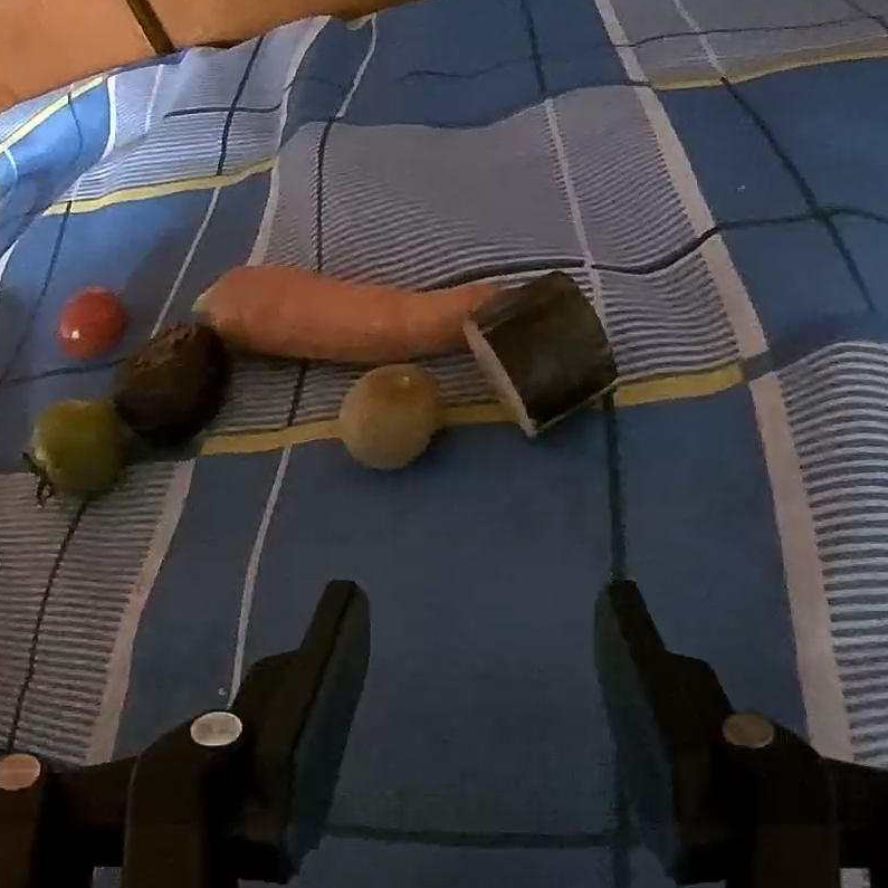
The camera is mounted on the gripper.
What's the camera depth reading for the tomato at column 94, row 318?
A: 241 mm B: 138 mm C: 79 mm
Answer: A
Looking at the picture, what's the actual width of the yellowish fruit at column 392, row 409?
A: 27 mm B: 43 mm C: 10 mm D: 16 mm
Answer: A
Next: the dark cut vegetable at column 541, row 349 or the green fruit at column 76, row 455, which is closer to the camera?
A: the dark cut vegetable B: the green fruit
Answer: A
